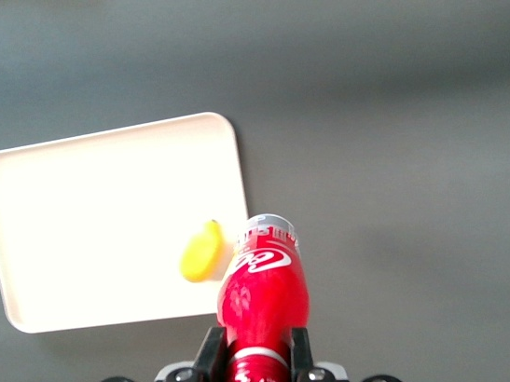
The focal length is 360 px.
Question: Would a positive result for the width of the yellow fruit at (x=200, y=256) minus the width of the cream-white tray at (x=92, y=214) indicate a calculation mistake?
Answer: yes

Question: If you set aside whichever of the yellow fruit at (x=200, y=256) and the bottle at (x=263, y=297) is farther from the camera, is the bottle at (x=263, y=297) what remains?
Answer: yes

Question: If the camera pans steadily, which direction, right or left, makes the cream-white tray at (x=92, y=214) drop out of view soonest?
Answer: right

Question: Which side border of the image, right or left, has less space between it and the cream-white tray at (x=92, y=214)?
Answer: left

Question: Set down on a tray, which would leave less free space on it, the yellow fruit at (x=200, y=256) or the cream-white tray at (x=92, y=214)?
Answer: the cream-white tray

